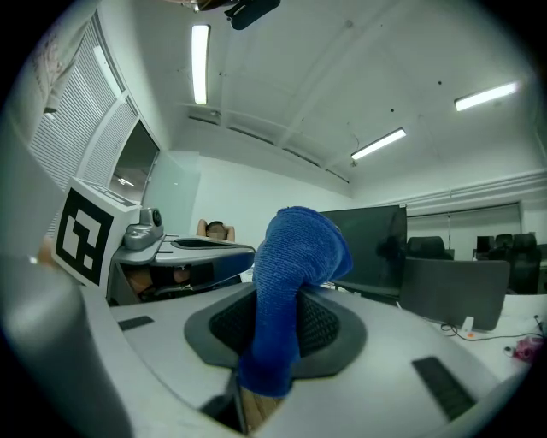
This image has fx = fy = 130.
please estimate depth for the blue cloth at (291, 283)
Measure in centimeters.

The blue cloth at (291, 283) sits about 8.3cm away.

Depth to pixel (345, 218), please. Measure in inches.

I'd estimate 21.7in.

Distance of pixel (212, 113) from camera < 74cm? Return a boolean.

False

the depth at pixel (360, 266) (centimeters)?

It's 47.3cm away.

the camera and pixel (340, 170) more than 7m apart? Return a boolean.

False

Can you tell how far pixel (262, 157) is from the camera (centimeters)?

It's 277.3cm away.

